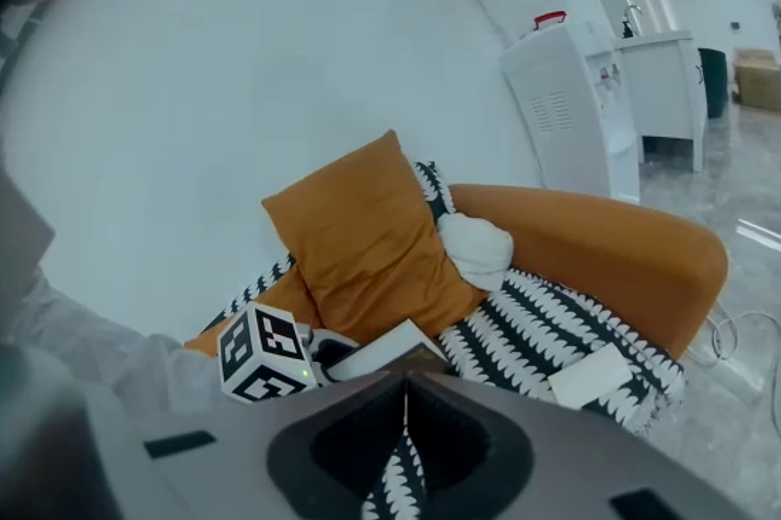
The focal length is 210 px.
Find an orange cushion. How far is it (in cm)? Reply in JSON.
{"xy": [358, 228], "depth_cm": 45.1}
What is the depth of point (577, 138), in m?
0.50
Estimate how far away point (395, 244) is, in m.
0.45
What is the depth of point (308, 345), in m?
0.23
